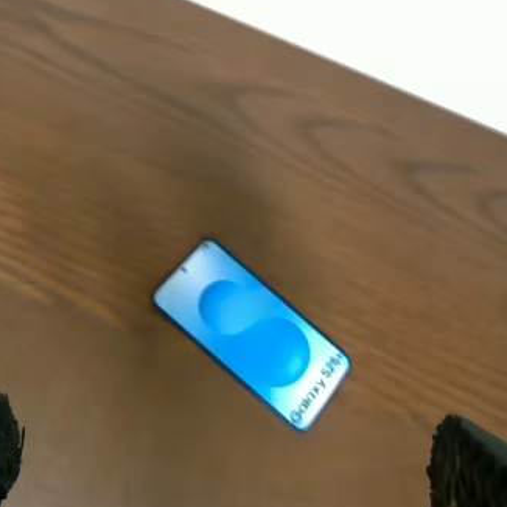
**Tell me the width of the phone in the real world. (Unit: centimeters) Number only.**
7.2

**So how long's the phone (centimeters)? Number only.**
15.7

